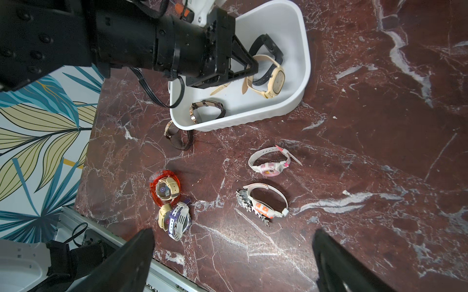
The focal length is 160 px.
[request] Want to know: the tan-strap watch at (277, 79) or the white-and-pink watch at (270, 168), nearer the gripper tips?
(1) the white-and-pink watch
(2) the tan-strap watch
[reply] 1
